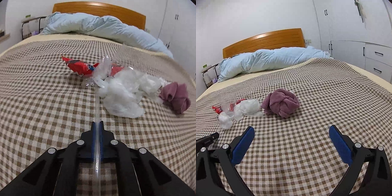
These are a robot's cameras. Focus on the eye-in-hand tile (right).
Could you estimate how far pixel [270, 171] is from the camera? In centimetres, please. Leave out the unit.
12.9
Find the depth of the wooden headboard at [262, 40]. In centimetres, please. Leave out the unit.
151.3
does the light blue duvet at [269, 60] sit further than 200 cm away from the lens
no
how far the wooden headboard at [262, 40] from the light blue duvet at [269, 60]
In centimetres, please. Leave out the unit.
115.3
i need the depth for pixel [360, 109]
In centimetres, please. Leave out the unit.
24.0
